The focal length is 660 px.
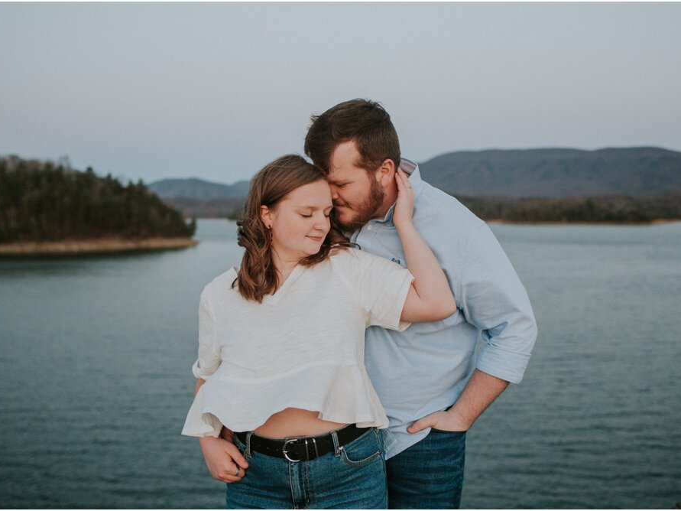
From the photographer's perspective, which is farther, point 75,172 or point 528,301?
point 75,172

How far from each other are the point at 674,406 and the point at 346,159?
45.0 feet

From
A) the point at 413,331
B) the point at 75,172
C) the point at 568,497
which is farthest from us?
the point at 75,172

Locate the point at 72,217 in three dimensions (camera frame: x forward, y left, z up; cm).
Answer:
(6511, 2627, 371)

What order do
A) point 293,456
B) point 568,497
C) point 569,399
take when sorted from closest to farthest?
1. point 293,456
2. point 568,497
3. point 569,399

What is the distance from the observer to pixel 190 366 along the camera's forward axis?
16442mm

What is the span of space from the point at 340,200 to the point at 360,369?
0.54 m

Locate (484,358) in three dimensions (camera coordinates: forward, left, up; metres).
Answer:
(2.18, -0.48, -0.34)

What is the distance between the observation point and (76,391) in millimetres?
15255

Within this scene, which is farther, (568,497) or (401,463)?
(568,497)

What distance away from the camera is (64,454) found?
37.7 ft

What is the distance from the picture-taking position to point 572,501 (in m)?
9.53

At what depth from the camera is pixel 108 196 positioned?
67.8 meters

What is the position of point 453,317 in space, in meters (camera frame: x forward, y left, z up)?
(2.14, -0.37, -0.20)

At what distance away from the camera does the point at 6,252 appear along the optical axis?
194 feet

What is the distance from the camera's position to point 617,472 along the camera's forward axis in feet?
33.6

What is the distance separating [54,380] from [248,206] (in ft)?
52.4

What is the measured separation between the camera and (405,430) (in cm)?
216

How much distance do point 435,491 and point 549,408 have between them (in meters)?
12.0

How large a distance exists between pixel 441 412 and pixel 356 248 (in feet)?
2.01

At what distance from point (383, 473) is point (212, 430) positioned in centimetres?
52

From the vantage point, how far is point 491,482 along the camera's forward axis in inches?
401

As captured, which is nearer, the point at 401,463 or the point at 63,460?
the point at 401,463
